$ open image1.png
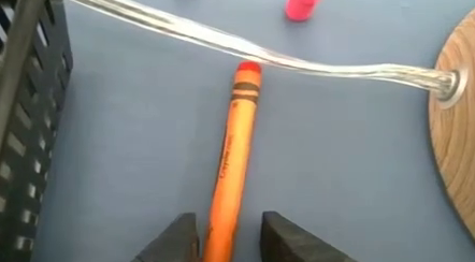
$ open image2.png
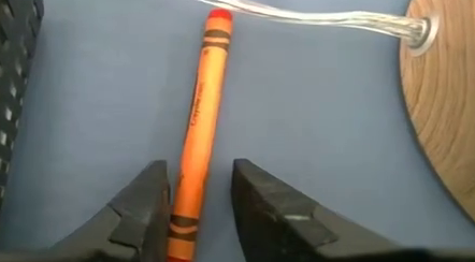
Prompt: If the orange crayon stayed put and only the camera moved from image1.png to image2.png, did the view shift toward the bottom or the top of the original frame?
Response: the bottom

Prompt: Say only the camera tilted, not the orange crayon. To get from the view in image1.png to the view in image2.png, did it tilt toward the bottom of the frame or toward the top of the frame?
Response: toward the bottom of the frame

